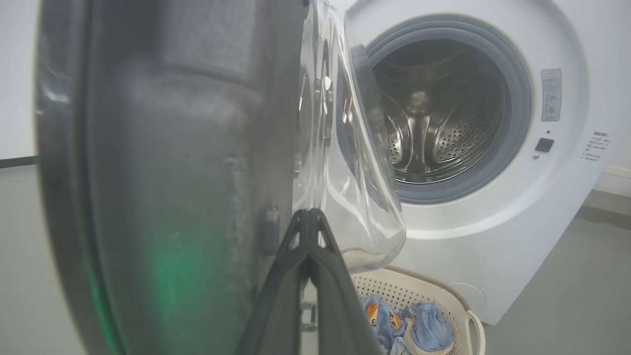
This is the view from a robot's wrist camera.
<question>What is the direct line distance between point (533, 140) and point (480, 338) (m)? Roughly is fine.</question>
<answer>0.34 m.</answer>
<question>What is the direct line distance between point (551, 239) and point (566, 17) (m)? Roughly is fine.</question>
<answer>0.36 m.</answer>
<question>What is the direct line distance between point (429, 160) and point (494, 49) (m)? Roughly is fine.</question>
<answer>0.43 m.</answer>
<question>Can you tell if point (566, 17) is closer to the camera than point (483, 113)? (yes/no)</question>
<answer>Yes.</answer>
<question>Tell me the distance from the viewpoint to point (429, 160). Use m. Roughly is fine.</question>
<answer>0.75 m.</answer>
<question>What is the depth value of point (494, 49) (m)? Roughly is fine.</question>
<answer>0.35 m.</answer>
